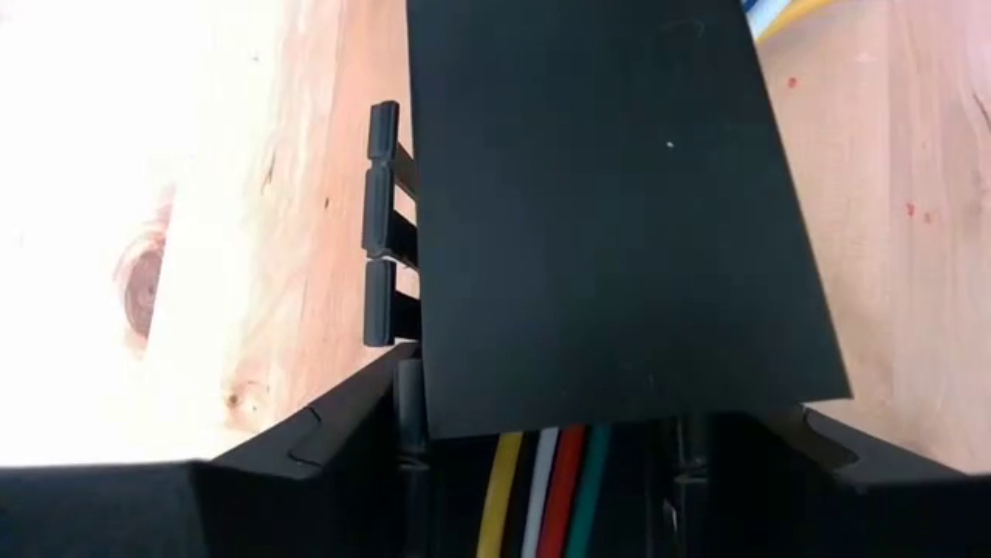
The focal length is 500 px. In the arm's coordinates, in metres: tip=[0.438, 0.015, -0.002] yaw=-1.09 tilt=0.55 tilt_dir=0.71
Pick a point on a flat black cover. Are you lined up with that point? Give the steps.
Flat black cover: pixel (604, 217)
Where the gripper would land: (545, 370)
Gap right in the picture: about 0.012 m
Gap up in the picture: about 0.021 m
Picture right, in the arm's axes = (cos(yaw), sin(yaw)) = (cos(-1.09), sin(-1.09)) = (0.462, -0.887)
Picture up, in the arm's axes = (-sin(yaw), cos(yaw)) = (0.887, 0.462)
Move = gap right * picture right + gap up * picture up = 0.012 * (0.462, -0.887) + 0.021 * (0.887, 0.462) = (0.024, -0.001) m
Target = tip + move = (0.438, 0.015) + (0.024, -0.001) = (0.462, 0.014) m
Length of the move = sqrt(0.024^2 + (-0.001)^2) = 0.024 m
Lined up (within 0.02 m)? 0.024 >= 0.02, so no
